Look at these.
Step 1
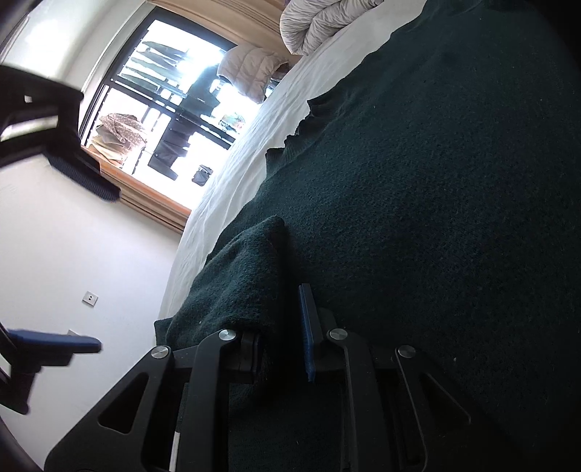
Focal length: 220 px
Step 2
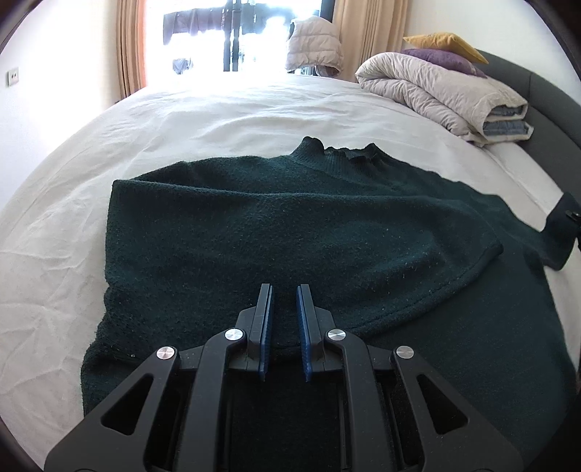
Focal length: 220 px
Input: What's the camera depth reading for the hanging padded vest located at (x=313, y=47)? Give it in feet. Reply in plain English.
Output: It's 4.6 feet away.
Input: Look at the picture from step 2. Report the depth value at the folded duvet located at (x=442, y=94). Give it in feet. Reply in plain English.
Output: Estimated at 2.1 feet.
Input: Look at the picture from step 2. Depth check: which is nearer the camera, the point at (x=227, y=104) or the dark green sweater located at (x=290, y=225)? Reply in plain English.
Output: The dark green sweater located at (x=290, y=225) is closer.
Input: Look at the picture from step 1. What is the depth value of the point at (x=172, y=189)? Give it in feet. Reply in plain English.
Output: I'd say 10.3 feet.
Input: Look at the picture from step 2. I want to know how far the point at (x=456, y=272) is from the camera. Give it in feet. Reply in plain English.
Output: The depth is 0.5 feet.
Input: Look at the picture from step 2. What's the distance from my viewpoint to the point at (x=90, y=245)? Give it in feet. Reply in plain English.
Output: Looks like 0.4 feet.
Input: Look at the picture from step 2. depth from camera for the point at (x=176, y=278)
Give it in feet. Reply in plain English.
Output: Looks like 0.4 feet.
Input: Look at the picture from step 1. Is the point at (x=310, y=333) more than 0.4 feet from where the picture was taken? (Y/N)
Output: N
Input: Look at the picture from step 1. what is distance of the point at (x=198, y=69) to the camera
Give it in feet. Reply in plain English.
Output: The depth is 7.3 feet.
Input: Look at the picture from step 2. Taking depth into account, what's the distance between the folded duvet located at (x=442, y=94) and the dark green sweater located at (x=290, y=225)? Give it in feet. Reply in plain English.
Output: Around 3.3 feet.
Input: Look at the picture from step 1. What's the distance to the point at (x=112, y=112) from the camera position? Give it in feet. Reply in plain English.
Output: Looks like 6.9 feet.
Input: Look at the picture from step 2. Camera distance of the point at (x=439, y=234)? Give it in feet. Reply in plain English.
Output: Estimated at 0.6 feet.
